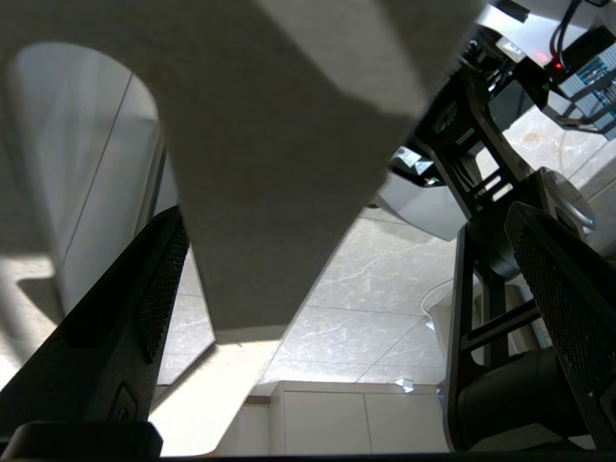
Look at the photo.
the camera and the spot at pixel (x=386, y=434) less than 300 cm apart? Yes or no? Yes.
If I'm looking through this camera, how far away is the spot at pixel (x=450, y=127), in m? Looks like 0.777 m.
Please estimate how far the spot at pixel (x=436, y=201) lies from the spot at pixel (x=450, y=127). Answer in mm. Around 205 mm.
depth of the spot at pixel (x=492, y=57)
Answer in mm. Approximately 822 mm.
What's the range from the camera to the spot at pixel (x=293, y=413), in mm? I'd say 2336 mm.
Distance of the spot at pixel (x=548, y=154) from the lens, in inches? I'd estimate 45.6 in.
